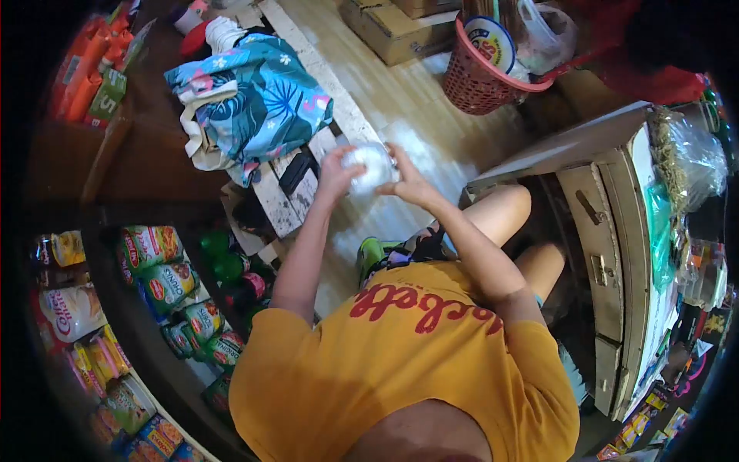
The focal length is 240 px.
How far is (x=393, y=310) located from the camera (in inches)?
10.37

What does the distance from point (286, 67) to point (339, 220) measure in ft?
1.988

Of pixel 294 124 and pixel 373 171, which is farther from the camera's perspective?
pixel 294 124

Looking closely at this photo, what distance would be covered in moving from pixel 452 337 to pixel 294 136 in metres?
0.562

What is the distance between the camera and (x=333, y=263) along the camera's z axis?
95.6 centimetres

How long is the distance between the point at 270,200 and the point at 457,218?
0.484 metres

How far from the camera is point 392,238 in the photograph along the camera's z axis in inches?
37.35

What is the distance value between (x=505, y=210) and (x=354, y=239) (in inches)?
24.22

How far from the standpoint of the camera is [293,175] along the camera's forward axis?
0.588m

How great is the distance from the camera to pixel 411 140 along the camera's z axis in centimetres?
91.6

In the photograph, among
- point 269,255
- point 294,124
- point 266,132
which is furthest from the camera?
point 269,255

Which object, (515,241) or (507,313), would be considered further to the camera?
(515,241)

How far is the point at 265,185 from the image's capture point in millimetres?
585

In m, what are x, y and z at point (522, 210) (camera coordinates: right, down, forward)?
(0.317, -0.043, 0.469)

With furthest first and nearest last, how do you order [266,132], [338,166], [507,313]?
[266,132], [338,166], [507,313]

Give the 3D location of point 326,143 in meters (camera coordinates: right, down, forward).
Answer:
(-0.150, -0.231, 0.592)

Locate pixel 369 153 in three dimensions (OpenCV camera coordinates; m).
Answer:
(-0.026, -0.148, 0.441)

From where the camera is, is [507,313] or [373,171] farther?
[373,171]

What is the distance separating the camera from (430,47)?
2.672 ft

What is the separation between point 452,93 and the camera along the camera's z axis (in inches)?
32.87

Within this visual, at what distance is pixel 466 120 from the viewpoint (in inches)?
35.54

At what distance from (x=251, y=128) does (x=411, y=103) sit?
0.706 meters

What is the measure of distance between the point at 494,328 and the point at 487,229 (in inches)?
11.98
